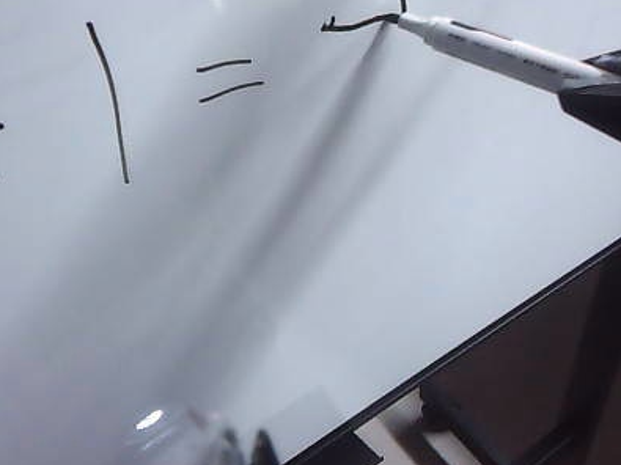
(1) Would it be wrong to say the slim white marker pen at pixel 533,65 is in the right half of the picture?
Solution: no
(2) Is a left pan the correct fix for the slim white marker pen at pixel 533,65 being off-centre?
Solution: no
